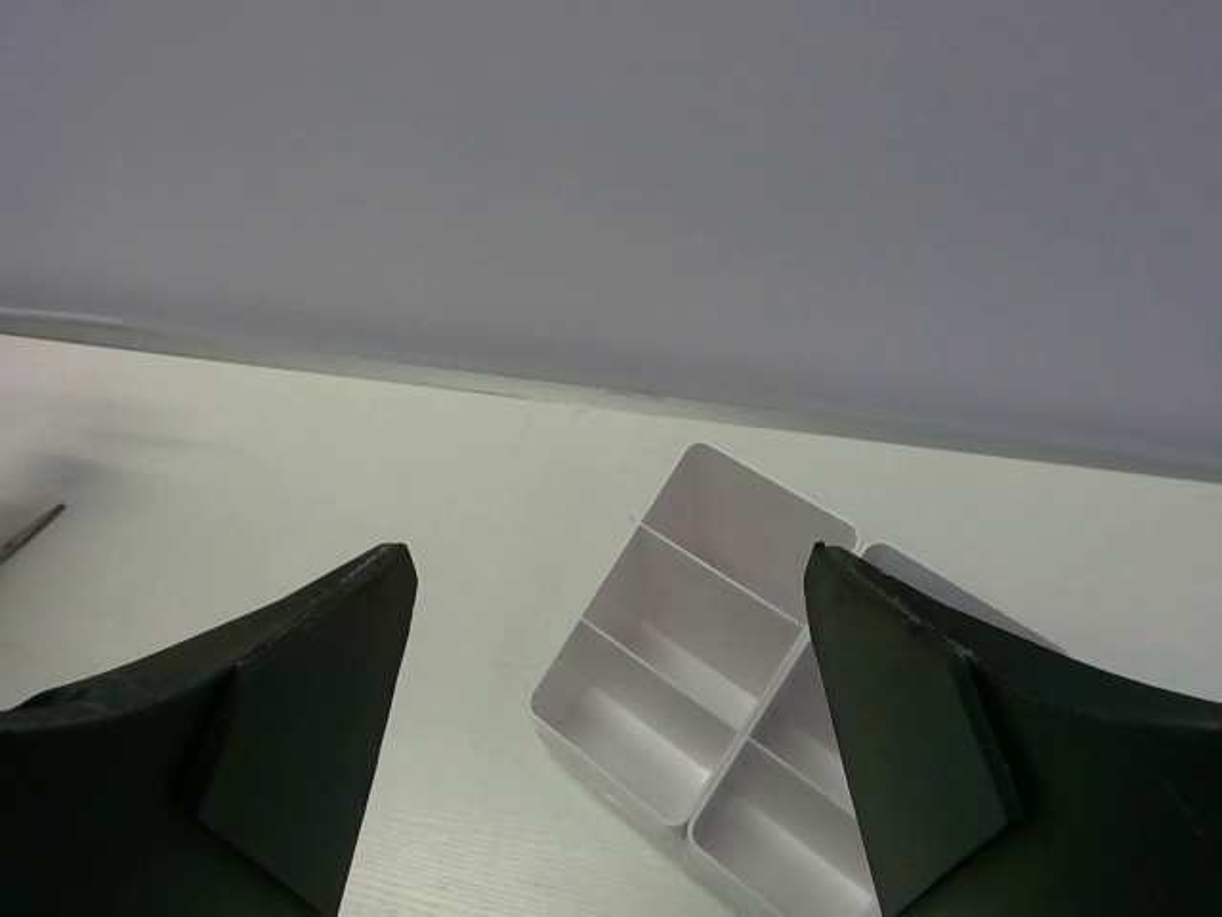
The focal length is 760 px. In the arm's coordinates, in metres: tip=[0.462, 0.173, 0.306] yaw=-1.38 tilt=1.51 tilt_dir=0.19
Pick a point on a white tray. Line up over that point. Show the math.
White tray: at (680, 698)
Spot straight below the gripper: (626, 850)
Error right in the picture ≈ 0.028 m
Error up in the picture ≈ 0.051 m
Picture right, in the arm's axes = (cos(yaw), sin(yaw)) = (cos(-1.38), sin(-1.38)) = (0.190, -0.982)
Picture up, in the arm's axes = (-sin(yaw), cos(yaw)) = (0.982, 0.190)
Move = error right × picture right + error up × picture up = 0.028 × (0.190, -0.982) + 0.051 × (0.982, 0.190) = (0.055, -0.018) m
Goal = tip + move = (0.462, 0.173) + (0.055, -0.018) = (0.517, 0.155) m
Distance to move = √(0.055² + (-0.018)²) = 0.058 m
Lined up before moving (within 0.02 m)? 0.058 ≥ 0.02, so no
